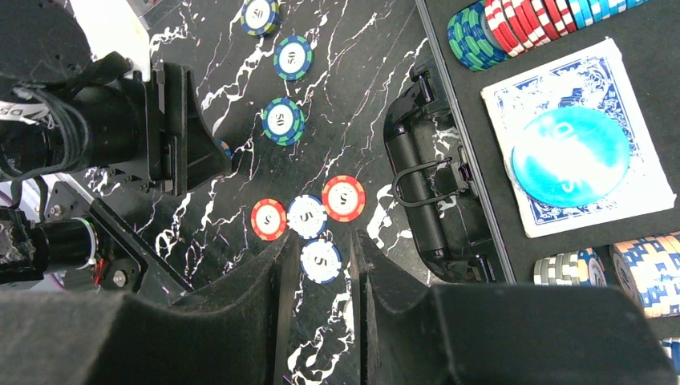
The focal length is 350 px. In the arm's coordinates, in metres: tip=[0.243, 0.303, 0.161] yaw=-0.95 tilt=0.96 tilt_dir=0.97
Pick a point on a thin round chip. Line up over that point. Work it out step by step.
Thin round chip: at (343, 196)
Spot straight below the gripper: (406, 219)
Gap right in the image ≈ -0.053 m
Gap up in the image ≈ 0.018 m
Image right, in the arm's axes = (cos(yaw), sin(yaw)) = (cos(-0.95), sin(-0.95)) = (0.582, -0.813)
Image up, in the arm's axes = (-sin(yaw), cos(yaw)) = (0.813, 0.582)
Move = gap right * image right + gap up * image up = -0.053 * (0.582, -0.813) + 0.018 * (0.813, 0.582) = (-0.016, 0.054) m
Goal = tip + move = (0.243, 0.303) + (-0.016, 0.054) = (0.227, 0.357) m
Length of the move = sqrt((-0.016)^2 + 0.054^2) = 0.056 m
Lined up already (within 0.02 m)? 0.056 >= 0.02, so no
